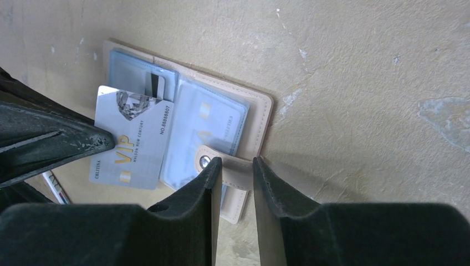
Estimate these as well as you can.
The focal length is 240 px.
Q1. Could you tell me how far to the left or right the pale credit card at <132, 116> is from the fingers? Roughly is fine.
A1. About 8 cm to the left, I think.

